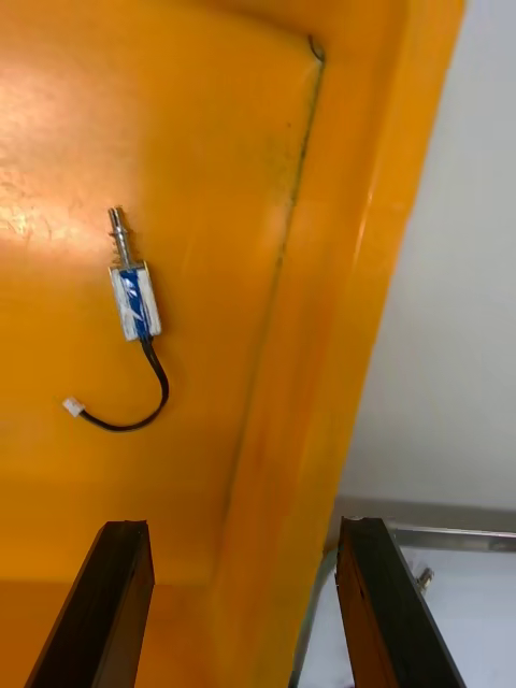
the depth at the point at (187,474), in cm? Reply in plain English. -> The estimated depth of the point at (187,474) from the camera is 20.7 cm.
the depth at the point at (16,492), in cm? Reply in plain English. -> The estimated depth of the point at (16,492) from the camera is 19.3 cm.
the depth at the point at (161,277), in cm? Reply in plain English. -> The estimated depth of the point at (161,277) from the camera is 18.7 cm.
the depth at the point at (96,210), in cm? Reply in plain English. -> The estimated depth of the point at (96,210) from the camera is 17.7 cm.
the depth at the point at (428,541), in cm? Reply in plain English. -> The estimated depth of the point at (428,541) from the camera is 22.4 cm.
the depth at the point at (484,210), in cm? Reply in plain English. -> The estimated depth of the point at (484,210) from the camera is 21.3 cm.
